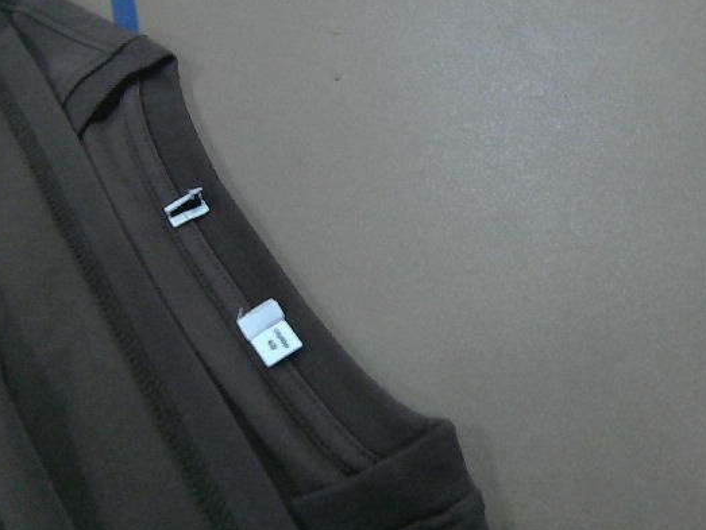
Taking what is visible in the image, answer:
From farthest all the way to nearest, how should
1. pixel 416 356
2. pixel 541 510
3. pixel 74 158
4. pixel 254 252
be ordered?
1. pixel 74 158
2. pixel 254 252
3. pixel 416 356
4. pixel 541 510

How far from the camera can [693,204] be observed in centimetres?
18.7

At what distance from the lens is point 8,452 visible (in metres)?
0.20

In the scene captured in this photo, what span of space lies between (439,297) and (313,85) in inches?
3.70

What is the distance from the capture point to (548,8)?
0.22 m

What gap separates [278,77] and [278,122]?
0.02 m

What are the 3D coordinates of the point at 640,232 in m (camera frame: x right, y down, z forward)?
(0.088, -0.010, 0.187)

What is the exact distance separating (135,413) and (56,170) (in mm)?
98

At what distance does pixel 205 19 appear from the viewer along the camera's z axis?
0.25 metres

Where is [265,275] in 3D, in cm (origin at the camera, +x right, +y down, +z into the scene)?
(-2.8, 0.3, 20.3)

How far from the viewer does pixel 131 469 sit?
0.19 metres

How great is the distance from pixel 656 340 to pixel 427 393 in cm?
6.7

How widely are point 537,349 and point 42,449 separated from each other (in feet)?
0.50

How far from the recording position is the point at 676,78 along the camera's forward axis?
0.666 ft

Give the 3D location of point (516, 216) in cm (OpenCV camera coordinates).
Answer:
(5.2, -1.5, 19.6)

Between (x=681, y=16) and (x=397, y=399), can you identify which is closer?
(x=397, y=399)

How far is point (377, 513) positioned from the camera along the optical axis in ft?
0.56

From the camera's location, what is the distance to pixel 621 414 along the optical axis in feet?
0.56

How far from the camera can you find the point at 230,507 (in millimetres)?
179

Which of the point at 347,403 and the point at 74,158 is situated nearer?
the point at 347,403

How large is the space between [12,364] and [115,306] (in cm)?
3.7

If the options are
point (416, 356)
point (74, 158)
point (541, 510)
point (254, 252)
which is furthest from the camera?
point (74, 158)

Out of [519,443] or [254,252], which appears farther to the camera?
[254,252]
